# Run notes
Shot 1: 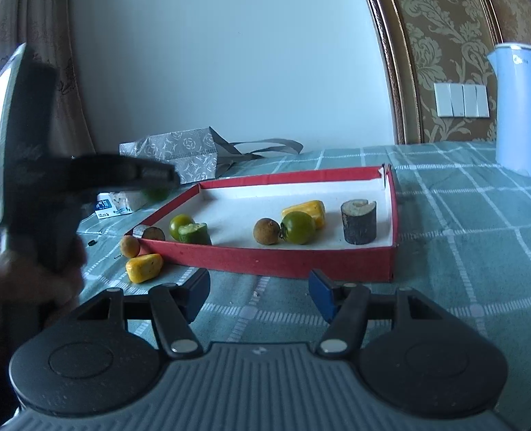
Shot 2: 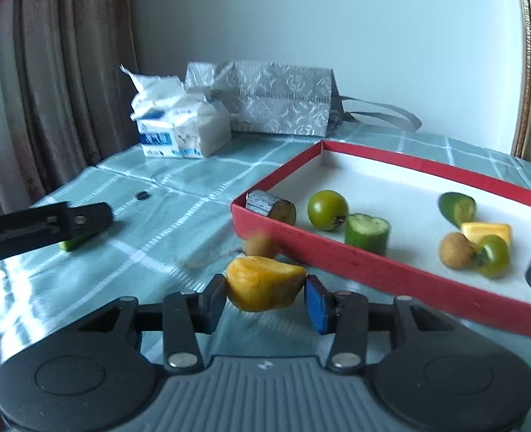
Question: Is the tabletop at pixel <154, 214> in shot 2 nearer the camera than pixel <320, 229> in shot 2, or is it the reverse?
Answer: pixel <320, 229> in shot 2

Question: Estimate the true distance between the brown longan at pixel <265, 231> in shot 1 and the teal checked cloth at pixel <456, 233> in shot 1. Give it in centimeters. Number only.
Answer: 20.1

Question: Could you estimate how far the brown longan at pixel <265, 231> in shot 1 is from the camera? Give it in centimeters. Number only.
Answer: 25.9

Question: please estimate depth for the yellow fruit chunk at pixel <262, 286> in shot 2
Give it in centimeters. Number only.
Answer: 12.1

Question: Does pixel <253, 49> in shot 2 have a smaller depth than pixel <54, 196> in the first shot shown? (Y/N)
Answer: N.

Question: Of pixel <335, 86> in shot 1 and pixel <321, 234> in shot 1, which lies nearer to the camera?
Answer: pixel <321, 234> in shot 1

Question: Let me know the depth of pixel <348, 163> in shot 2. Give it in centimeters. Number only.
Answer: 33.2

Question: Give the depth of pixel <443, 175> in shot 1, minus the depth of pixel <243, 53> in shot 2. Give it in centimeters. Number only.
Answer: -40.1

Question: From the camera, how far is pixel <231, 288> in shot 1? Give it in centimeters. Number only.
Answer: 22.2

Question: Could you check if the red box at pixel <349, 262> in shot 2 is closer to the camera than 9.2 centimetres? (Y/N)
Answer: N.

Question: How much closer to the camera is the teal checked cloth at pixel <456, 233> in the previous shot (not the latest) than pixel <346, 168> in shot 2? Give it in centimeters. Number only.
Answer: 12.8

